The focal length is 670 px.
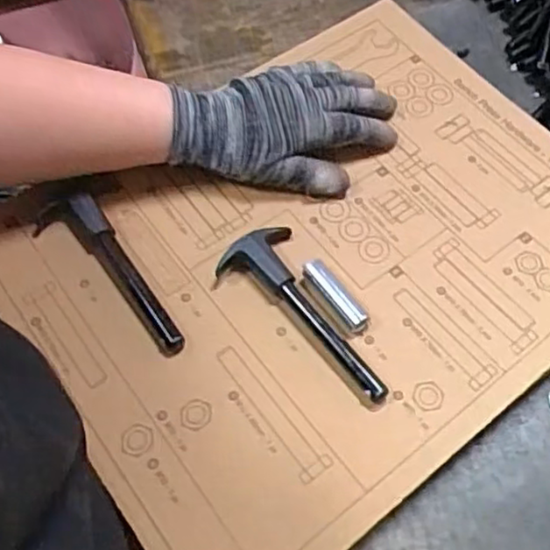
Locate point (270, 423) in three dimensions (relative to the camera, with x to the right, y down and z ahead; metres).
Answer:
(-0.002, 0.083, 0.382)

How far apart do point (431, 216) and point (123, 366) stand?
0.221 meters

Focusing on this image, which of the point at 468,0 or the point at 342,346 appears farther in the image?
the point at 468,0

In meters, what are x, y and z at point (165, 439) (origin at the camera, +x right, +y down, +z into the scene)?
(-0.060, 0.090, 0.381)

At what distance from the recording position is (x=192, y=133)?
1.401 ft

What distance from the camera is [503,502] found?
40.0 centimetres

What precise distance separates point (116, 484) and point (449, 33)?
0.460 meters

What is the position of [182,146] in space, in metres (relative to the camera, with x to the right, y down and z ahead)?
(-0.059, -0.082, 0.430)

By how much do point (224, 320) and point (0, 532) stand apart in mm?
212

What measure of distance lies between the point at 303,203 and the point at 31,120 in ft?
0.577

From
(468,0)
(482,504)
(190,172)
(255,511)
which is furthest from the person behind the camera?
(468,0)

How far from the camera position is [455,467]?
408 mm

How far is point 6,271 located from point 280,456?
0.673 ft

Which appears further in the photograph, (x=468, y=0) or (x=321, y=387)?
(x=468, y=0)

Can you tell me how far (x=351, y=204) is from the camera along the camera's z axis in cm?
45.6

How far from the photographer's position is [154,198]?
0.457 meters

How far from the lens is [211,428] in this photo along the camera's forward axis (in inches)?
15.11

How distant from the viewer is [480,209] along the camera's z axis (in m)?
0.451

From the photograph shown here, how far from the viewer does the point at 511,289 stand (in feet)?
1.381

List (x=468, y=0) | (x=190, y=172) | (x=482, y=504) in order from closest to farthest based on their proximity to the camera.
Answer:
(x=482, y=504), (x=190, y=172), (x=468, y=0)

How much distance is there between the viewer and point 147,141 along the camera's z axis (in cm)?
42.4

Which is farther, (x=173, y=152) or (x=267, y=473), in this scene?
(x=173, y=152)

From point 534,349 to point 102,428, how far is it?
0.252 metres
